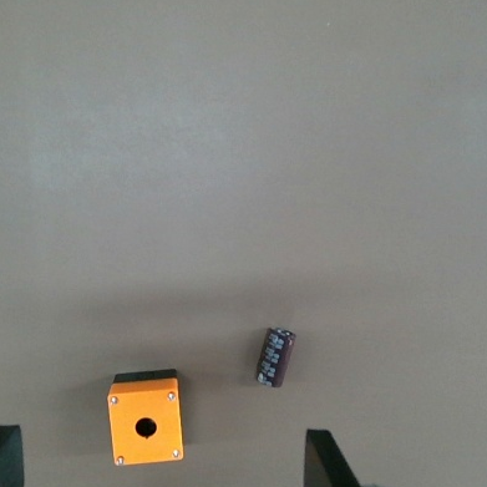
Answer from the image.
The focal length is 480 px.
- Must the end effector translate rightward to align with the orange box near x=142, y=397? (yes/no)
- No.
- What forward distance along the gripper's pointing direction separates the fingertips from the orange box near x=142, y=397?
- Something like 31.9 centimetres.
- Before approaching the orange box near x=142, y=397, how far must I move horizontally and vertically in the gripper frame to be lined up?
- Move the gripper 4.5 centimetres left and 11.3 centimetres down.
